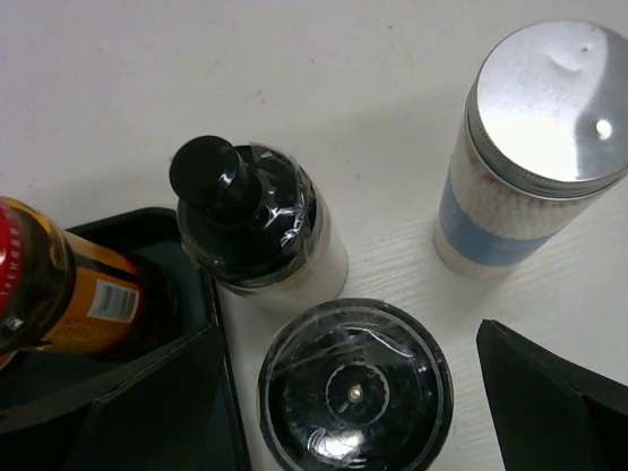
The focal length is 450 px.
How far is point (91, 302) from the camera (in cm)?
20.3
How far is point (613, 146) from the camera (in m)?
0.134
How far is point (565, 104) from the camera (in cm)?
13.6
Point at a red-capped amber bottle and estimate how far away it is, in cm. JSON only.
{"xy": [74, 294], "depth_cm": 19.1}
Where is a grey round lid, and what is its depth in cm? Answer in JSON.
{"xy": [564, 101], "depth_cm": 13.6}
